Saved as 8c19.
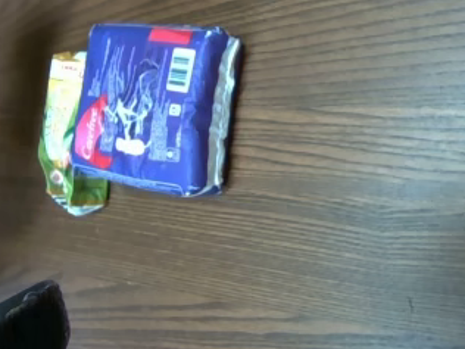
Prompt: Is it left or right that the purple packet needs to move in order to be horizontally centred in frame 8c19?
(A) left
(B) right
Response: B

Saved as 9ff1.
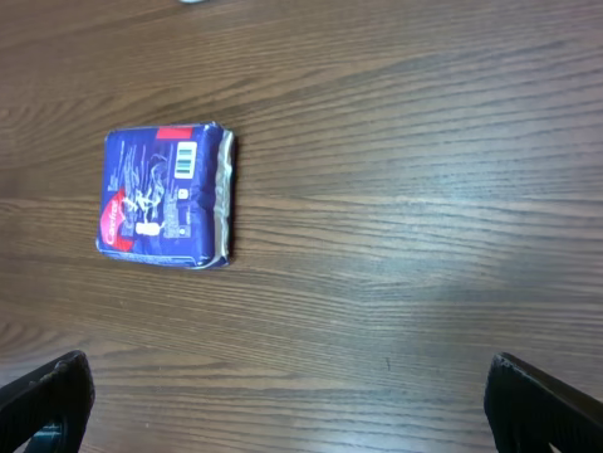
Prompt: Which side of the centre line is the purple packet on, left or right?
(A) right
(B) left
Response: B

